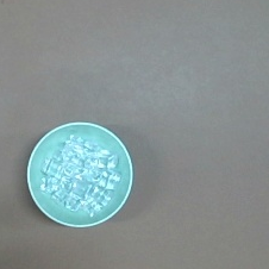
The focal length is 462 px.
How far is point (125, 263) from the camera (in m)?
0.65
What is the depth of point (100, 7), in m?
0.62
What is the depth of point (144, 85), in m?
0.63
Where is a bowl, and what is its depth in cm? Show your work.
Location: (82, 174)
Opposite edges: (26, 175), (134, 175)
Apparent span = 134 − 26 = 108 px
Actual span ≈ 13.9 cm
Distance from the camera = focal length × actual span / apparent span = 462 × 13.9 / 108 = 59.5 cm
